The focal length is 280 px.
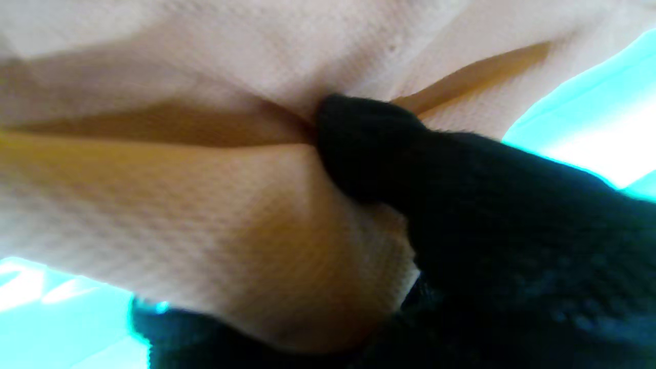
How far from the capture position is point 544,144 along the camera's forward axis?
0.22 m
